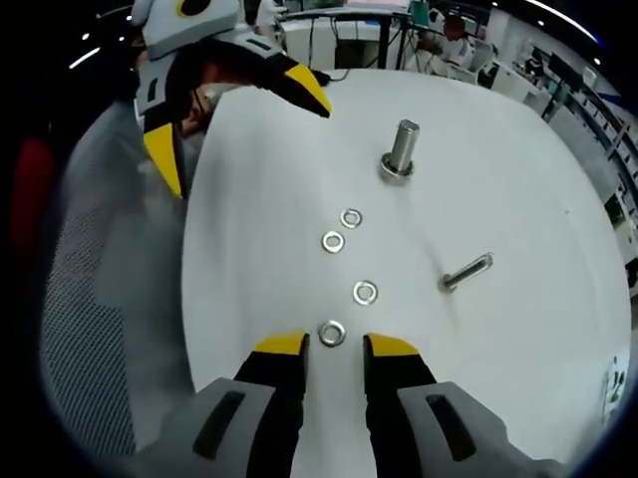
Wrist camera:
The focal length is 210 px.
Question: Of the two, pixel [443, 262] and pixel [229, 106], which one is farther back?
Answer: pixel [229, 106]

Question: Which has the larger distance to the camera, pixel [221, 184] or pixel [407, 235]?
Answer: pixel [221, 184]

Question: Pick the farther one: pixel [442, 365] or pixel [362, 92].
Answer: pixel [362, 92]

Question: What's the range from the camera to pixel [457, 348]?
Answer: 13.2 centimeters

